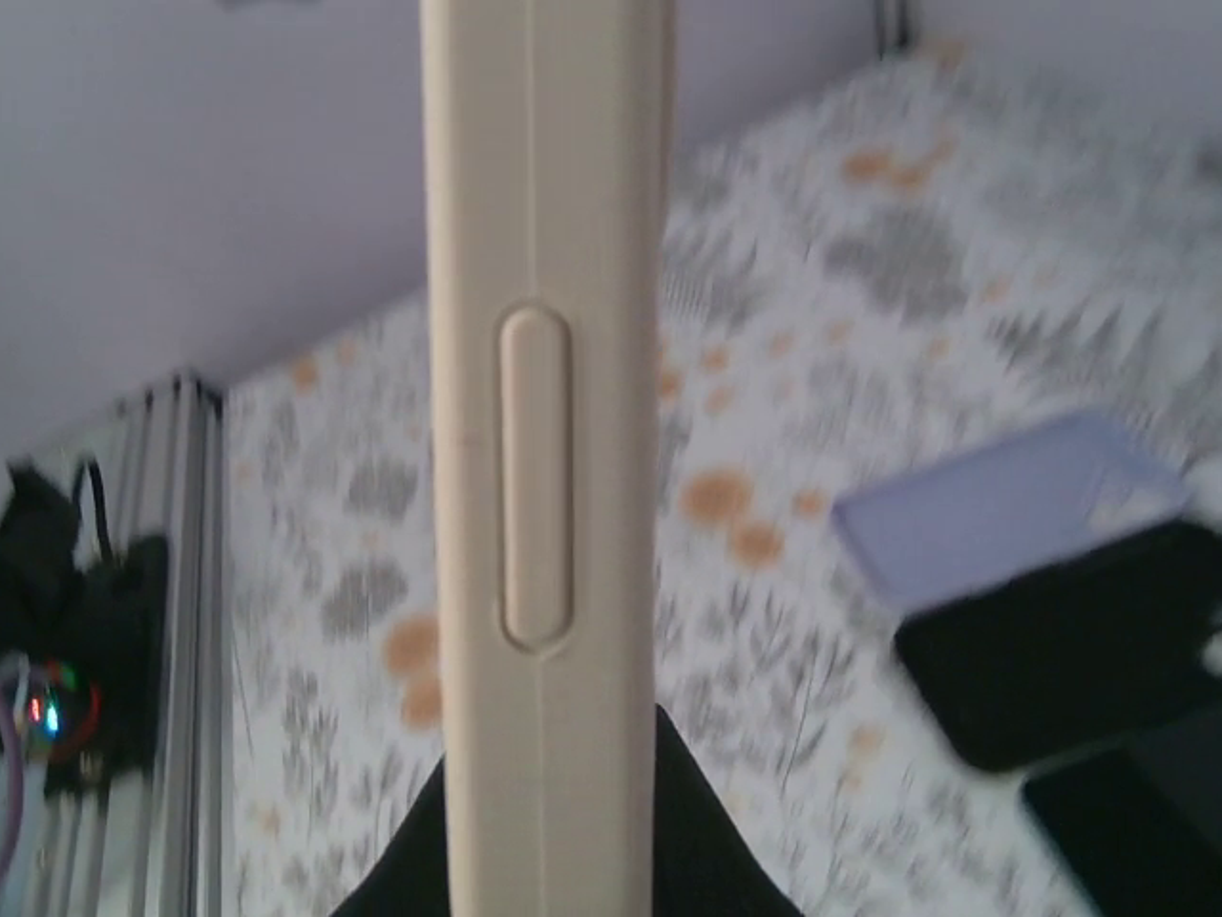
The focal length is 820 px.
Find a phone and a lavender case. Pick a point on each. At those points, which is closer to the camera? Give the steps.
Phone: pixel (1148, 629), depth ≈ 34.5 cm
Lavender case: pixel (1003, 511), depth ≈ 40.6 cm
Comparison: 34.5 < 40.6
Closer: phone
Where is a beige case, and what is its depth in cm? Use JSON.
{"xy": [547, 67], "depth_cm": 4.0}
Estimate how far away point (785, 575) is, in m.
0.426
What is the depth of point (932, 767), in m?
0.344
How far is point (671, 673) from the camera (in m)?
0.414
